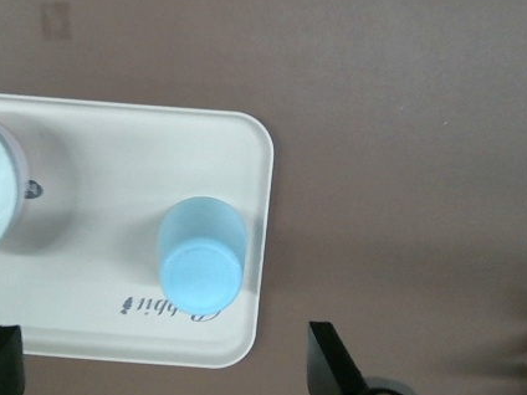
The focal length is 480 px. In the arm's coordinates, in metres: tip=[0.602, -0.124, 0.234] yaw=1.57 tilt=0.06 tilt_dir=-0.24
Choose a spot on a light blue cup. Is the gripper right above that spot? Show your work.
Light blue cup: at (200, 232)
Where the gripper would land: (189, 185)
Offset right in the picture ≈ 0.010 m
Offset up in the picture ≈ -0.019 m
Picture right, in the arm's axes = (cos(yaw), sin(yaw)) = (cos(1.57), sin(1.57)) = (0.001, 1.000)
Picture up, in the arm's axes = (-sin(yaw), cos(yaw)) = (-1.000, 0.001)
Move = offset right × picture right + offset up × picture up = 0.010 × (0.001, 1.000) + (-0.019) × (-1.000, 0.001) = (0.019, 0.010) m
New position = tip + move = (0.602, -0.124) + (0.019, 0.010) = (0.621, -0.114) m
Length of the move = √(0.019² + 0.010²) = 0.021 m
Lined up (within 0.02 m)? 0.021 ≥ 0.02, so no
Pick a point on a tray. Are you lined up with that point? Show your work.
Tray: at (71, 276)
Where the gripper would land: (189, 185)
Offset right in the picture ≈ -0.102 m
Offset up in the picture ≈ -0.077 m
Picture right, in the arm's axes = (cos(yaw), sin(yaw)) = (cos(1.57), sin(1.57)) = (0.001, 1.000)
Picture up, in the arm's axes = (-sin(yaw), cos(yaw)) = (-1.000, 0.001)
Move = offset right × picture right + offset up × picture up = -0.102 × (0.001, 1.000) + (-0.077) × (-1.000, 0.001) = (0.077, -0.102) m
New position = tip + move = (0.602, -0.124) + (0.077, -0.102) = (0.679, -0.226) m
Length of the move = √(0.077² + (-0.102)²) = 0.128 m
Lined up (within 0.02 m)? 0.128 ≥ 0.02, so no
